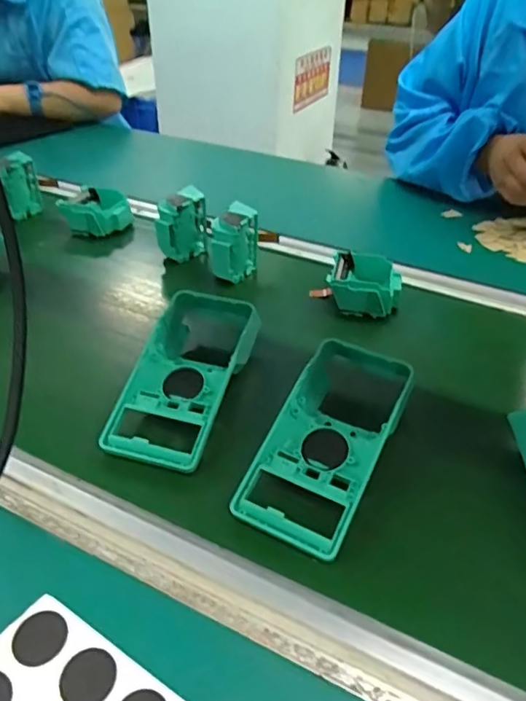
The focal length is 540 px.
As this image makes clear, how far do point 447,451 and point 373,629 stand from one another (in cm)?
16.1

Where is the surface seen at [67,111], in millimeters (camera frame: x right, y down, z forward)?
(-400, -489, 1100)

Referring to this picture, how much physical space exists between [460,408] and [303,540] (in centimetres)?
19.5

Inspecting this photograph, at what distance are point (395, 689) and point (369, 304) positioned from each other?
36.8 centimetres

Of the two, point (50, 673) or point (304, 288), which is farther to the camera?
point (304, 288)

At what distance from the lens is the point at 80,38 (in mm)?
1008

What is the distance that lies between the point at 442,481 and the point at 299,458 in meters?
0.114

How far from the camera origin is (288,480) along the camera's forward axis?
388mm

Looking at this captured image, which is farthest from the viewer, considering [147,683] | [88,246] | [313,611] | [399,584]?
[88,246]

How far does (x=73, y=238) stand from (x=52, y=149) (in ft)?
1.336

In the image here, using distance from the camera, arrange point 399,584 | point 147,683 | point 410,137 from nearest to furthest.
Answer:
point 147,683
point 399,584
point 410,137

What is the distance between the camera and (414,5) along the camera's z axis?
2.223 m

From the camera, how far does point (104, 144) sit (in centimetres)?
107.8

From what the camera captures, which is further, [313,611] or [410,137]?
[410,137]

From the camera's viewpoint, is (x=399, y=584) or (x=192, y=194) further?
(x=192, y=194)

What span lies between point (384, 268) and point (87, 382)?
35.1cm

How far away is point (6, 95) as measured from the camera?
3.432 ft

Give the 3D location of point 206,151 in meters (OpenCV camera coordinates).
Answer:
(-0.104, -0.368, 0.995)

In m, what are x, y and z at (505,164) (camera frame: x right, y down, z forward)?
(0.310, -0.238, 0.688)

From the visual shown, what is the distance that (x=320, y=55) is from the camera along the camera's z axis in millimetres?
1616

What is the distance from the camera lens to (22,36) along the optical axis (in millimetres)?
1081

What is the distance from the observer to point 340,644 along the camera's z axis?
314 millimetres

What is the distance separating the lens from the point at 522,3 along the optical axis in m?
0.708
